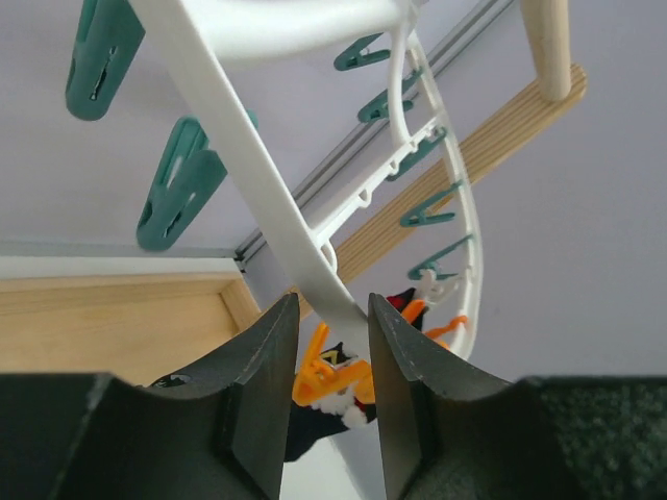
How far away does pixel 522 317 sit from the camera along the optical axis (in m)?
0.580

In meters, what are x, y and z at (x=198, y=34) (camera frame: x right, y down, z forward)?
(-0.031, -0.064, 0.109)

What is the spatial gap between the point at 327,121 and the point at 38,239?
1.406 ft

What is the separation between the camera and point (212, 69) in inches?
4.40

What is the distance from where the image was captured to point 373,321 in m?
0.131

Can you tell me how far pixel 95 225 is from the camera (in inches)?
21.88

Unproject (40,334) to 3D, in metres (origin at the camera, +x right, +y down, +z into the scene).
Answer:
(-0.302, 0.071, 0.457)

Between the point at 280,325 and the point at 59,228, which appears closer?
the point at 280,325

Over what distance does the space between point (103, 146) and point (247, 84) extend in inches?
7.00

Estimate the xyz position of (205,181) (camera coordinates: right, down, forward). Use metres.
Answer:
(-0.039, -0.031, 0.146)

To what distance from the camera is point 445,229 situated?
65.0cm

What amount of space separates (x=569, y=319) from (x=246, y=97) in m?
0.519

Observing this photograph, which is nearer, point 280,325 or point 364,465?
point 280,325

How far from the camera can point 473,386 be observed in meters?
0.069

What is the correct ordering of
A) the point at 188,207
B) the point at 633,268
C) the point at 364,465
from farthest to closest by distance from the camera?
1. the point at 364,465
2. the point at 633,268
3. the point at 188,207

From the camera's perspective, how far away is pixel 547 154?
561mm

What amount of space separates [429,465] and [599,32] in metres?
0.705

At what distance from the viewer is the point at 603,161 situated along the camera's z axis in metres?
0.523

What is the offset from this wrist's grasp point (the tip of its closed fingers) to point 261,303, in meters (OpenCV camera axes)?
(-0.111, 0.055, 0.697)

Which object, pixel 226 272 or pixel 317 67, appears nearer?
pixel 317 67

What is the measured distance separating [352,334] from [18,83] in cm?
39.1

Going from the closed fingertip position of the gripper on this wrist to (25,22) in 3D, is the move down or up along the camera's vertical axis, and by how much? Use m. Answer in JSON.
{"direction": "up", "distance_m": 0.215}

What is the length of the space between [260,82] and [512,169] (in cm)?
37.9

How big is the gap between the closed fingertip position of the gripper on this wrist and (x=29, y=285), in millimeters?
414

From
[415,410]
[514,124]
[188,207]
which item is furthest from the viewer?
[514,124]

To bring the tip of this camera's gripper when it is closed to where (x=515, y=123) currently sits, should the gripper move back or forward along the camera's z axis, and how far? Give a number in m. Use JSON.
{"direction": "forward", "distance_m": 0.230}

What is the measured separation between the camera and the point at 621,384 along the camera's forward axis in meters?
0.032
